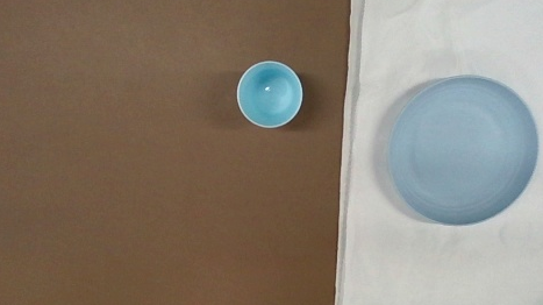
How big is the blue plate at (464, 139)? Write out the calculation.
Actual span ~ 20.0 cm
Edges: (408, 204), (517, 95)
Span in the image = sqrt((517 - 408)**2 + (204 - 95)**2) = 154 px
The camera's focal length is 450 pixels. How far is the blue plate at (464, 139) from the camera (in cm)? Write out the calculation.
Distance from the camera = focal length * actual span / span in the image = 450 * 20.0 / 154 = 58.4 cm
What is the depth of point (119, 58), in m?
0.599
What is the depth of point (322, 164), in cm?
62.0
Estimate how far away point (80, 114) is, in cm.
61.3
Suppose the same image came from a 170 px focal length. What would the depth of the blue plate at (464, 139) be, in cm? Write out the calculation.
Distance from the camera = focal length * actual span / span in the image = 170 * 20.0 / 154 = 22.1 cm
